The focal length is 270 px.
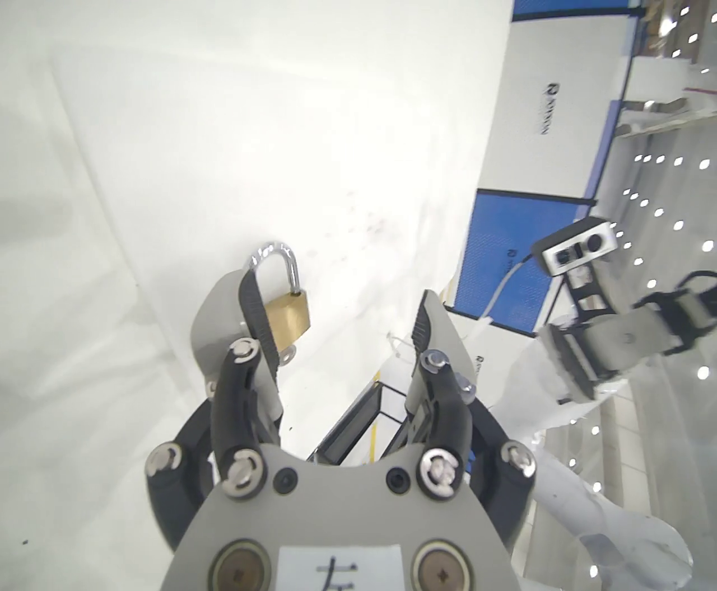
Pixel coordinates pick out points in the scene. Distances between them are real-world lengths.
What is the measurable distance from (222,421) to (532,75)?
297.1cm

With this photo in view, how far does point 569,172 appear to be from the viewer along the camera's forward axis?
6.908ft

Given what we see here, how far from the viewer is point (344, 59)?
16.2 cm

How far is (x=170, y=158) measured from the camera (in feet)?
0.349

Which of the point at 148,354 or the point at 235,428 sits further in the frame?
the point at 148,354

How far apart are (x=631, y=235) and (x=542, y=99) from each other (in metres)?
4.734

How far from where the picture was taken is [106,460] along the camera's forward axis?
4.89 inches

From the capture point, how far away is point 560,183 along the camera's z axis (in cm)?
218.2

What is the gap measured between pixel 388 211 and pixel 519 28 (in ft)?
9.327

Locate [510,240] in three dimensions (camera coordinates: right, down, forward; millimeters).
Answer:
(1632, -565, 2664)

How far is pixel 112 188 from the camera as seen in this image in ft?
0.310

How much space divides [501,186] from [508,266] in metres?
0.824

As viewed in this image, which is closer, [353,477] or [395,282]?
[353,477]

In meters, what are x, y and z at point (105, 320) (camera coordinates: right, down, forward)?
(-0.101, 0.010, 0.107)

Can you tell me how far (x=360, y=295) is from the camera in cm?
28.4

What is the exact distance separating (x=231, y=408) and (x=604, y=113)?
295.2 centimetres

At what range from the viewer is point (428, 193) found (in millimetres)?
349

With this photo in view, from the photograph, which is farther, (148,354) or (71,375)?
(148,354)

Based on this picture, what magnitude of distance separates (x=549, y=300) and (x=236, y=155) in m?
3.271

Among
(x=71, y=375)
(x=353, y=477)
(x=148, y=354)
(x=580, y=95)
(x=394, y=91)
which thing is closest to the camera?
(x=353, y=477)

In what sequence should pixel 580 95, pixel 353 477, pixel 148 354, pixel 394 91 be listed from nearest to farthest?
pixel 353 477 → pixel 148 354 → pixel 394 91 → pixel 580 95

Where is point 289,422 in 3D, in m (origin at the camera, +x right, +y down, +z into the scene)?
(-0.057, 0.123, 0.257)

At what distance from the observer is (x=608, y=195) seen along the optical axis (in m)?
4.476
